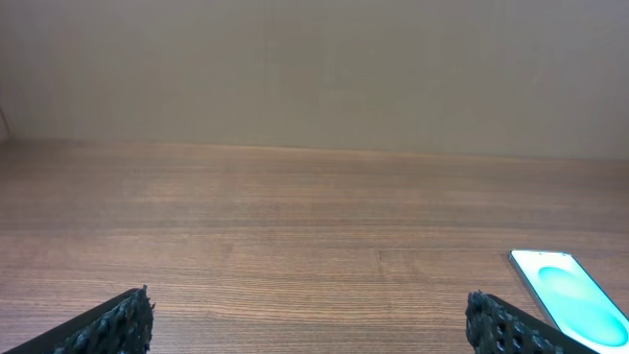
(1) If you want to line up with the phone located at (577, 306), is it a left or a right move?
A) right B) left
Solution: A) right
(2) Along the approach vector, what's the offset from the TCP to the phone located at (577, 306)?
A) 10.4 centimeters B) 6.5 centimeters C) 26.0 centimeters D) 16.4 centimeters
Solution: D) 16.4 centimeters
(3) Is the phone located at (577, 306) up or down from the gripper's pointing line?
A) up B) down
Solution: B) down
